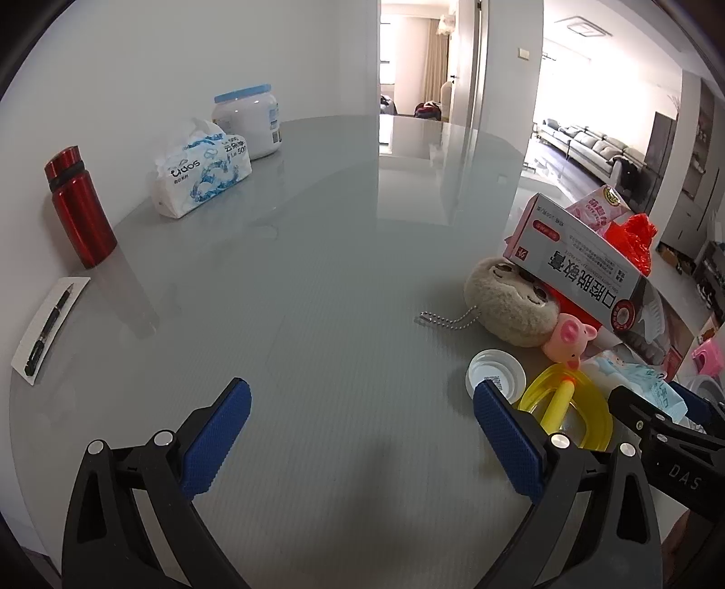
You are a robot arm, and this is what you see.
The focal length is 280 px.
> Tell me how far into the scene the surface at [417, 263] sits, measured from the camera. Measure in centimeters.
Approx. 24.8 cm
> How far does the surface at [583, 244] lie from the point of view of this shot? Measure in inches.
Approx. 5.7 in
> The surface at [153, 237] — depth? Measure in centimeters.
Approx. 30.1 cm
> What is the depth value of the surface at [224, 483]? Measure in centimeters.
Approx. 12.0 cm
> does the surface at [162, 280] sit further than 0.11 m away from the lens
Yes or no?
Yes
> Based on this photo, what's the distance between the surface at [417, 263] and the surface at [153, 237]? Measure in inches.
Approx. 13.8 in
